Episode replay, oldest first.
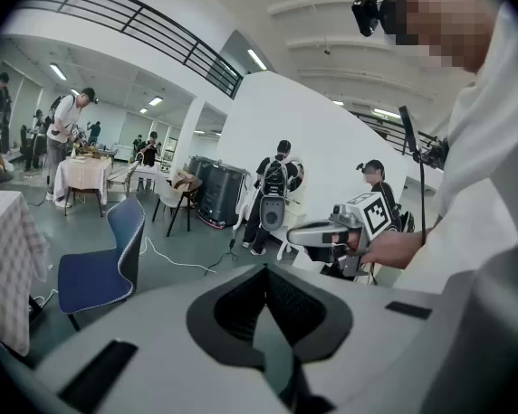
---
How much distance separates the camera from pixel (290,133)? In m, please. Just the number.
2.31
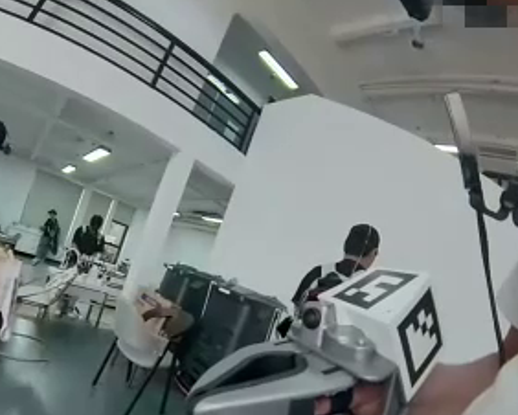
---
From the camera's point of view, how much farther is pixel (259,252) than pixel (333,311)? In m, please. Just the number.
2.99
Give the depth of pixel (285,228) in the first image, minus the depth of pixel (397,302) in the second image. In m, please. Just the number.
2.28
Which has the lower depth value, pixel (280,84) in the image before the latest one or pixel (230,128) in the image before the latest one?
pixel (280,84) in the image before the latest one
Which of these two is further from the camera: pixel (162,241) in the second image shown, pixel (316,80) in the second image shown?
pixel (316,80) in the second image shown
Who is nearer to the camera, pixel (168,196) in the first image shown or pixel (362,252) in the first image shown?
pixel (362,252) in the first image shown
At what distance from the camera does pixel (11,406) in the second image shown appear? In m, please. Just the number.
0.83
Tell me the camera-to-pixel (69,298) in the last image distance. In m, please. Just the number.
2.61
